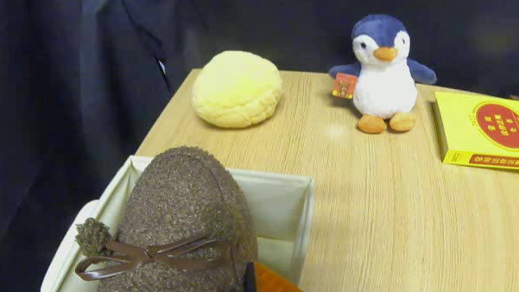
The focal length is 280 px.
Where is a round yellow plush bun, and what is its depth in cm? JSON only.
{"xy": [237, 88], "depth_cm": 45.4}
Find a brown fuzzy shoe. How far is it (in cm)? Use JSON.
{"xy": [182, 231], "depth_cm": 13.6}
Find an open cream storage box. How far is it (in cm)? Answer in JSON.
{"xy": [286, 209], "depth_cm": 27.2}
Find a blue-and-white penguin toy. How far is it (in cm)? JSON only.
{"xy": [382, 75], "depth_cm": 41.5}
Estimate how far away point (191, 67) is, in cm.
90.8
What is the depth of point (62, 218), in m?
0.686
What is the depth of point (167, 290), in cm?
10.4
